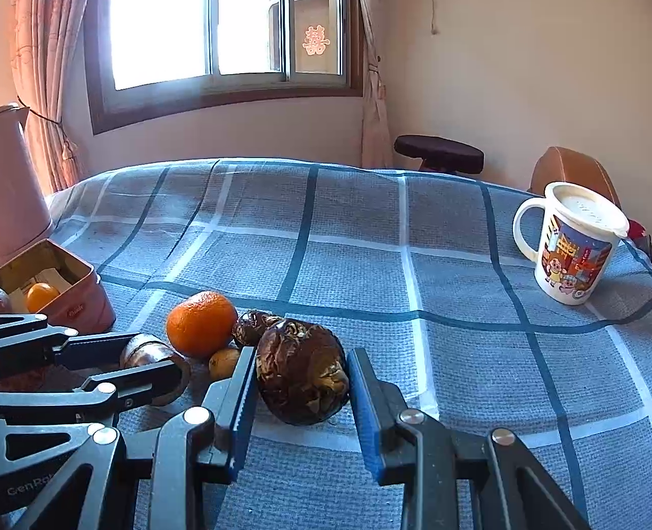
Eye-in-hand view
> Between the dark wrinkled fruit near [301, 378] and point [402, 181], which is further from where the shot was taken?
Point [402, 181] is further away.
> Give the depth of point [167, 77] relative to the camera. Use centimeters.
Roughly 107.0 centimeters.
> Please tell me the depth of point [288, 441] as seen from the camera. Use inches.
It's 5.7 inches away.
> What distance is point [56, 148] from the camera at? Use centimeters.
67.8 centimeters or so.
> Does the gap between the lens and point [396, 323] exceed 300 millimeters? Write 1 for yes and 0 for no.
0
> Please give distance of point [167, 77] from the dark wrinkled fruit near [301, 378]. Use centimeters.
They're about 147.5 centimeters apart.
